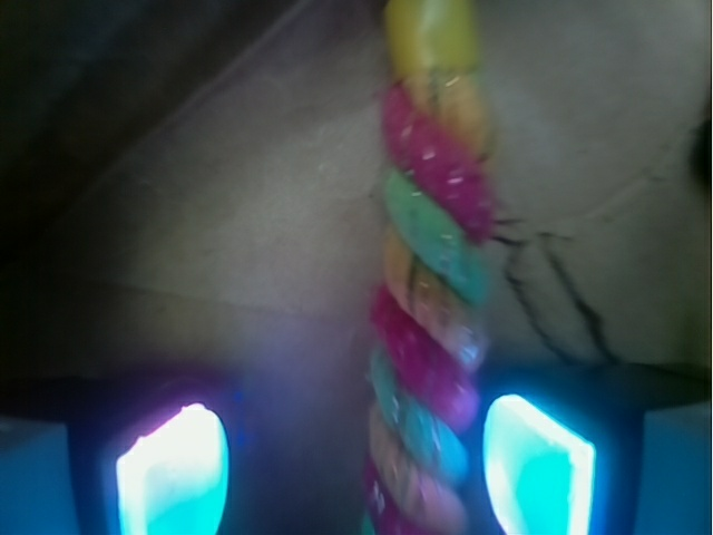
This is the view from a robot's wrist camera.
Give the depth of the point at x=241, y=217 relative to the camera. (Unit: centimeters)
The depth is 8.2 centimetres.
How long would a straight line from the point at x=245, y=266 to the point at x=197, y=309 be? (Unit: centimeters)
About 1.5 centimetres, straight-line.
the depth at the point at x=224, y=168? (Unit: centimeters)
Approximately 8.1 centimetres.
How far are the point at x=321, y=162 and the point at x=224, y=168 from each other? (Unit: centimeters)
Straight line: 2.2 centimetres.
